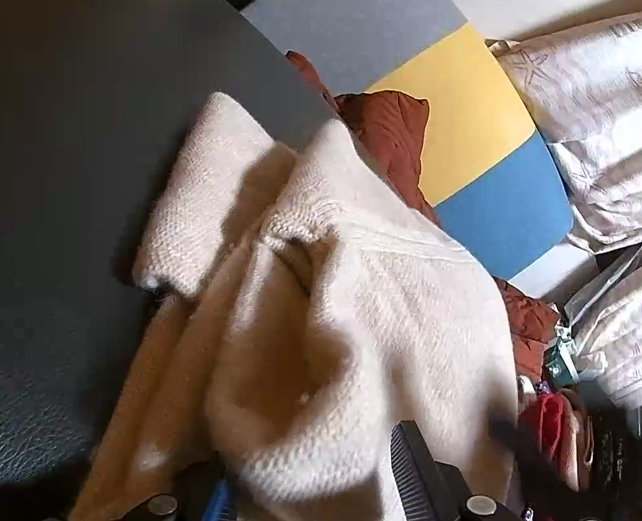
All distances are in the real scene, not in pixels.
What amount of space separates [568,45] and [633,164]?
442mm

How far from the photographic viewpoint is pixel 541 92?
97.8cm

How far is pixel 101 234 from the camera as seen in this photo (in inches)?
5.88

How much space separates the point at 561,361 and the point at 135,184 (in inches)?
54.22

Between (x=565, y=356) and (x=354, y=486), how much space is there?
1379mm

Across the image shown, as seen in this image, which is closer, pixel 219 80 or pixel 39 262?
pixel 39 262

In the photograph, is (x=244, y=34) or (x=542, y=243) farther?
(x=542, y=243)

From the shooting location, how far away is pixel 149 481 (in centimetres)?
9.9

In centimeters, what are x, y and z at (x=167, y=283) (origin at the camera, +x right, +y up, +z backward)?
(-6.3, -0.8, -15.0)

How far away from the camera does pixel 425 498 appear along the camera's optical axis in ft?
0.256

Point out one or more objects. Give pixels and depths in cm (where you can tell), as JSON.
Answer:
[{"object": "rust-red quilted garment", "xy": [388, 135], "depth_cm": 74.2}, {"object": "cream knit garment", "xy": [331, 339]}]

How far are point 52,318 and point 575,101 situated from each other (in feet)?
4.296

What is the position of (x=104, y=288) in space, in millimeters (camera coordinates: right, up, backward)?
(-86, -8, -138)

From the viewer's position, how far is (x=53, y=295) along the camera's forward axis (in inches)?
4.67

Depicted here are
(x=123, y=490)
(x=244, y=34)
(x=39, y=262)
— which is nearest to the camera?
(x=123, y=490)

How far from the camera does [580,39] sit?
2.807ft

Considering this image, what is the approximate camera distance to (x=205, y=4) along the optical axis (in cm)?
37.5

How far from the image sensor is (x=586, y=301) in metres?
1.340
